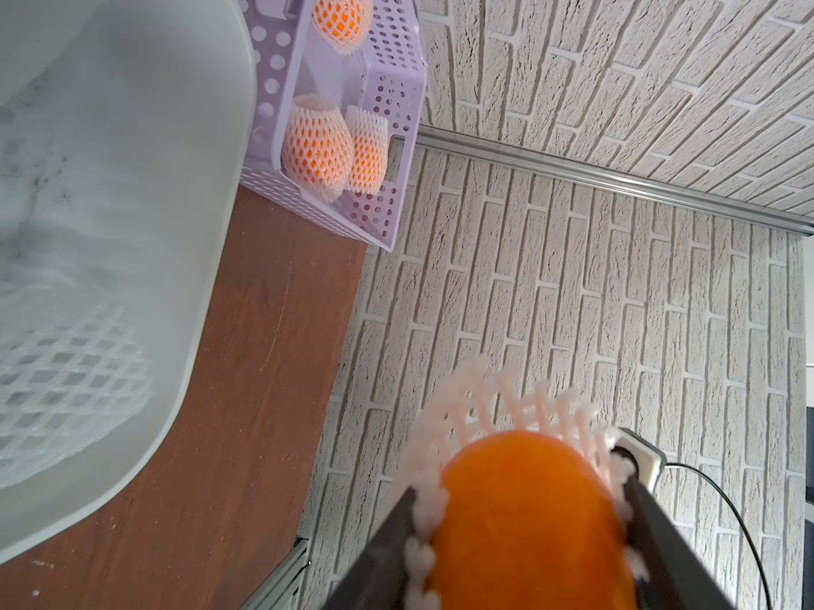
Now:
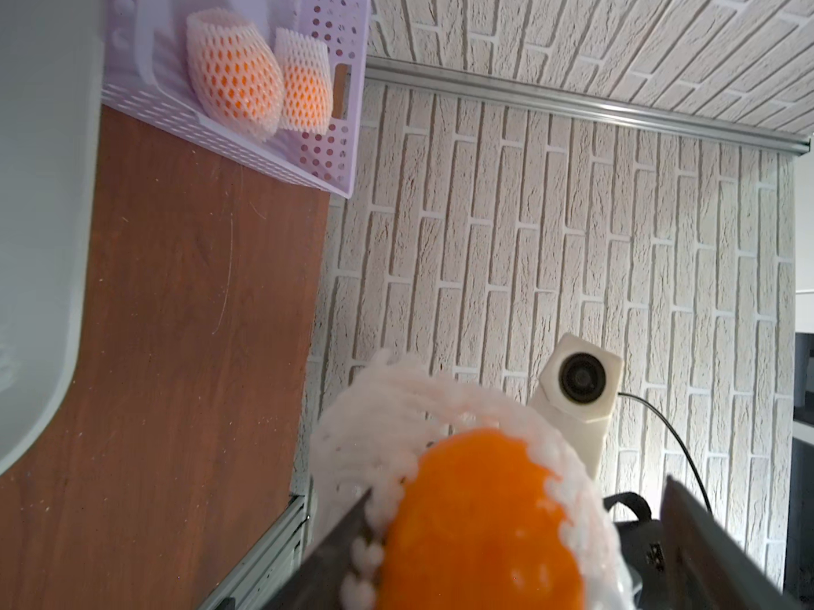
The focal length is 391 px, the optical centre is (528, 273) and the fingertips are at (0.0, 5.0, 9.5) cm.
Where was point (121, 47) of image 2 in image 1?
[257, 140]
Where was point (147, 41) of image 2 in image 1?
[280, 137]
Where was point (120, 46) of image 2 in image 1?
[257, 140]
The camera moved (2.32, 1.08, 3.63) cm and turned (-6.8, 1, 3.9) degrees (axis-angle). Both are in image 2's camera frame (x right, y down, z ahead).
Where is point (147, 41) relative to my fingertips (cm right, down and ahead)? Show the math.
Same point in image 1: (280, 137)
Lens distortion: small
Without the rotation = (280, 137) rotated by (6.8, -1, -3.9) degrees = (247, 99)
Shift in x = 247 - 147 = 100 px
Pixels from centre = 247 - 528 = -281 px
Depth = (focal length * move right - pixels from centre * move ahead) / shift = (391 * 2.32 - (-281) * 3.63) / 100 = (907.12 - (-1020.03)) / 100 = 1927.15 / 100 = 19.3 cm
Right of the camera: about -18.8 cm
Down from the camera: about -10.8 cm
From the fingertips = (right, down, depth) - fingertips = (-18.8, -10.8, 19.3) - (0.0, 5.0, 9.5) = (-18.8, -15.8, 9.8) cm
Is that point where the fingertips would close? no
